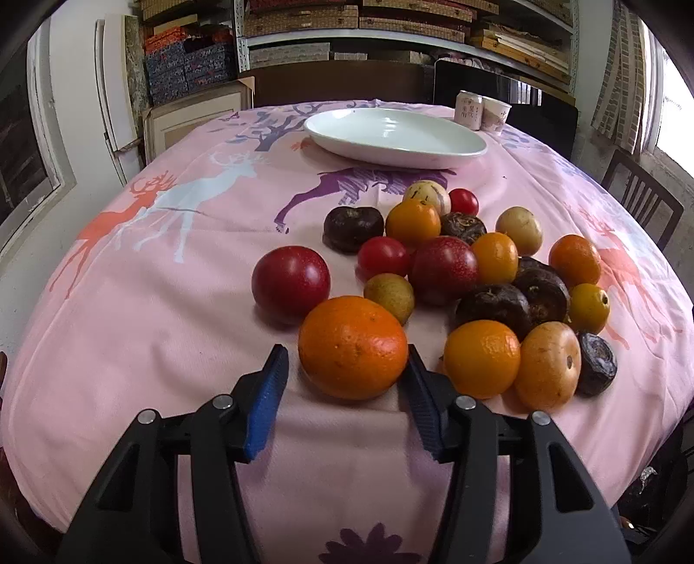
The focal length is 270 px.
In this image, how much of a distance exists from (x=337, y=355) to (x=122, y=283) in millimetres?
180

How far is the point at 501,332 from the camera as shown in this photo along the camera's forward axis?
0.321ft

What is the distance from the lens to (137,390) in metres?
0.10

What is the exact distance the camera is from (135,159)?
1012 millimetres

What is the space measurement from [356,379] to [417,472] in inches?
1.79

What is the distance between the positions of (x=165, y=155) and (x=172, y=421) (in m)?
0.49

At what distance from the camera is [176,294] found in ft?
0.49

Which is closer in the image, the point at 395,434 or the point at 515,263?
the point at 395,434

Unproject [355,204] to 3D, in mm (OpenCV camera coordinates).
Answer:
(10, -72, 228)

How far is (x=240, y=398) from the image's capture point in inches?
3.11

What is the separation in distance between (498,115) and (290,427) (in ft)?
2.19

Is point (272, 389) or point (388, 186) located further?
point (388, 186)

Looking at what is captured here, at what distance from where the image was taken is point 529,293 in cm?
11.9

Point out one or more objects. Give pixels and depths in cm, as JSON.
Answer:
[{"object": "empty white plate", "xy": [393, 137], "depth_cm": 35.8}, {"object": "large orange", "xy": [352, 347], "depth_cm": 9.3}]

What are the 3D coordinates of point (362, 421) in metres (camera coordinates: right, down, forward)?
(0.008, 0.055, 0.098)

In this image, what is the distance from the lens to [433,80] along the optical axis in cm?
92.8

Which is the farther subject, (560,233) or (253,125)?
(253,125)

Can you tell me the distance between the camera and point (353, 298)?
0.11 metres
